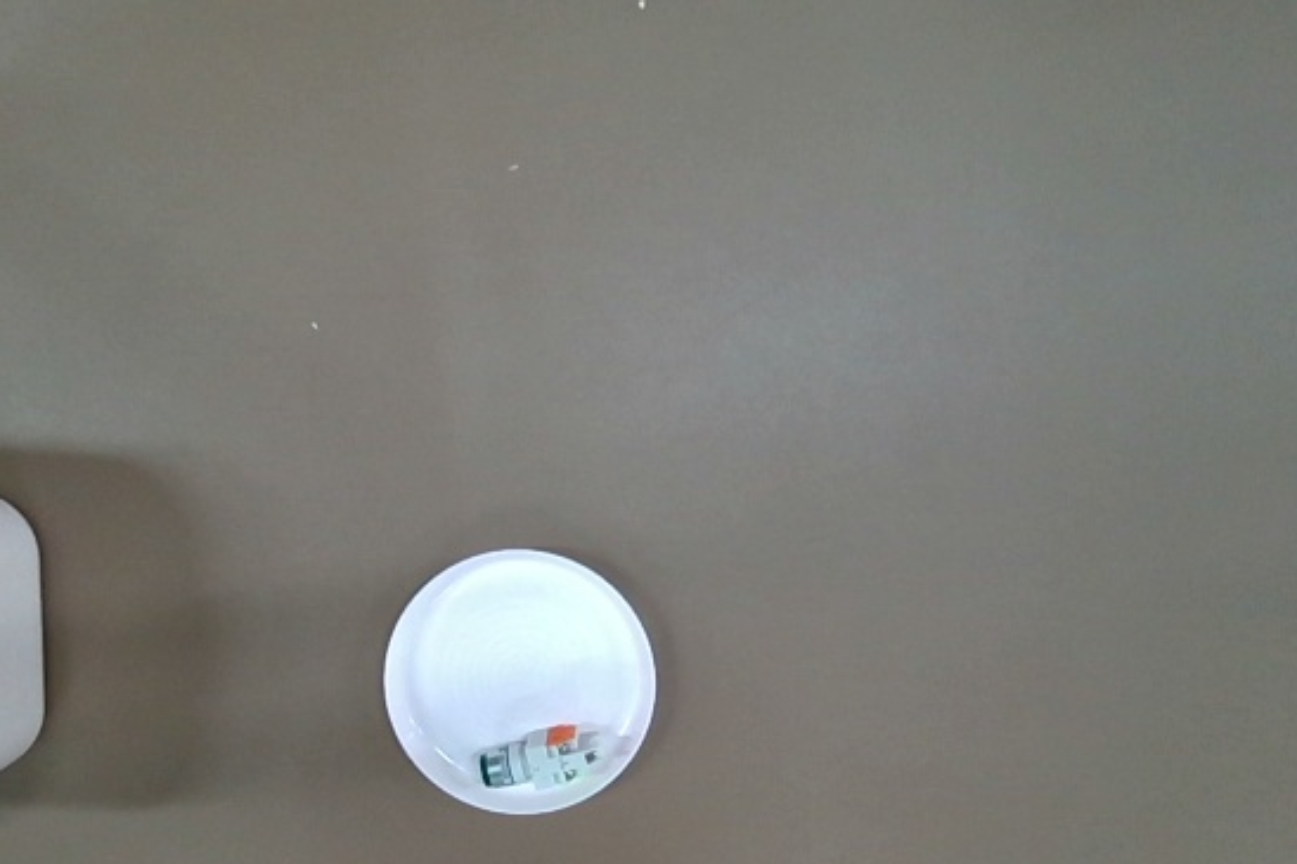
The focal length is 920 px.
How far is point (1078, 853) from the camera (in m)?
0.642
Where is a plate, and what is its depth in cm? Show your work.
Pixel: (519, 642)
Edges: (384, 681), (654, 681)
Size in pixels = 654 - 384 = 270 px
Physical size ~ 18.5 cm
Distance from the camera = focal length * physical size / size in pixels = 920 * 18.5 / 270 = 63.0 cm
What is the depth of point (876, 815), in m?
0.643
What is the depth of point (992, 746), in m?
0.634
